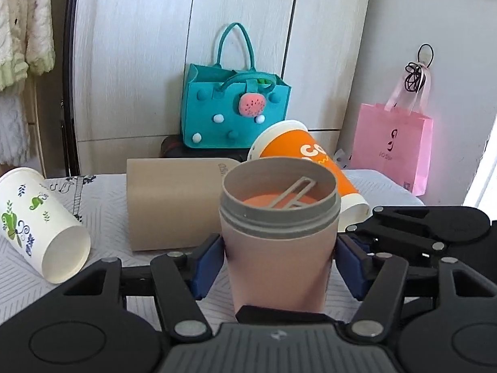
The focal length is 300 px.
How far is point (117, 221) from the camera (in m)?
0.25
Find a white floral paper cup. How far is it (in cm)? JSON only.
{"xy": [37, 224], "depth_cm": 15.7}
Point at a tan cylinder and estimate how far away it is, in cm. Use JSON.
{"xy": [176, 200], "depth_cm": 21.1}
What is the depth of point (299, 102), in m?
1.13
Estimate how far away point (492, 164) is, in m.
0.74
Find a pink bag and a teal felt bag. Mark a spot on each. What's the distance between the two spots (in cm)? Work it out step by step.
Pink bag: at (394, 148), depth ≈ 94.6 cm
Teal felt bag: at (233, 111), depth ≈ 79.2 cm
Difference across the image ≈ 51.4 cm
Depth difference = 94.6 - 79.2 = 15.4 cm
Distance = √(difference across the image² + depth difference²) = √(51.4² + 15.4²) = 53.7 cm
